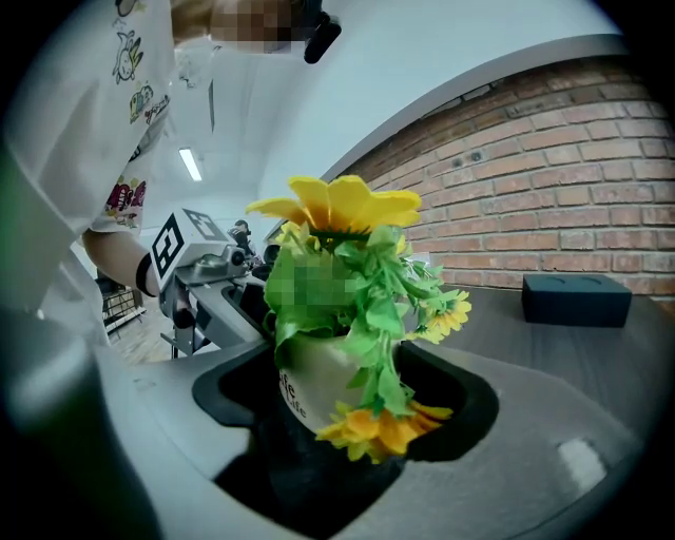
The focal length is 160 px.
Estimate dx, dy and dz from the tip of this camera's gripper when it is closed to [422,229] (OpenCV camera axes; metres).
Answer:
(0.346, -0.199, 0.488)

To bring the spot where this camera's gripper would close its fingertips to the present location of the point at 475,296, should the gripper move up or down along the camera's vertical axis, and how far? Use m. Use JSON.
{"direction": "down", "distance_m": 0.038}

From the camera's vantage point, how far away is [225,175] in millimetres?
2873

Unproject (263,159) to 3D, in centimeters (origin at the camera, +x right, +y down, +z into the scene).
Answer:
(-150.7, -211.3, 267.9)

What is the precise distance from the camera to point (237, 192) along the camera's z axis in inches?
129.19

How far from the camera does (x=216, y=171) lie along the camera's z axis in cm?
262.7

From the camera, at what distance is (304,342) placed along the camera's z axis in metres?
0.070

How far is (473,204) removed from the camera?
1.358 ft

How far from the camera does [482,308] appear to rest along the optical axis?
11.90 inches

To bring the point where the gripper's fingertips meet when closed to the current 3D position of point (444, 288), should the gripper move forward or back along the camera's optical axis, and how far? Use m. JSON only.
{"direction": "forward", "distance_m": 0.392}

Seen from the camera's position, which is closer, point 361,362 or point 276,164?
point 361,362

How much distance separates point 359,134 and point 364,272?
808mm

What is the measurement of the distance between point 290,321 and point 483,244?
602 mm

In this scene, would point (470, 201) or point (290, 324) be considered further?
point (470, 201)

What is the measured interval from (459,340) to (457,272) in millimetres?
363

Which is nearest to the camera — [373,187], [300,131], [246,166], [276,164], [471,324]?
[471,324]

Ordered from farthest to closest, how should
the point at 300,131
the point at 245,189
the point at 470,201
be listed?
the point at 245,189 > the point at 300,131 > the point at 470,201

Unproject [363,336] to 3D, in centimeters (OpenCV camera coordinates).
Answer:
(1.1, 3.1, 6.6)

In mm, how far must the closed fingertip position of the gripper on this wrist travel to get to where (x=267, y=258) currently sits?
1001

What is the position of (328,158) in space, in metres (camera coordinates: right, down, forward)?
(-0.059, -0.632, 0.842)

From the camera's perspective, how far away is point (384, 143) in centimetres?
65.0

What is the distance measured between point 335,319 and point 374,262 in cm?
3.3

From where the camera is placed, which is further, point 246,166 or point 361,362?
point 246,166

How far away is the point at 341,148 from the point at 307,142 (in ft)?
1.658

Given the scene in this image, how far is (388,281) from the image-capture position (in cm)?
7.4

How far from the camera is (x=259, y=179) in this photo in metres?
3.069

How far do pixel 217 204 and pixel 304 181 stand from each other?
14.378 ft
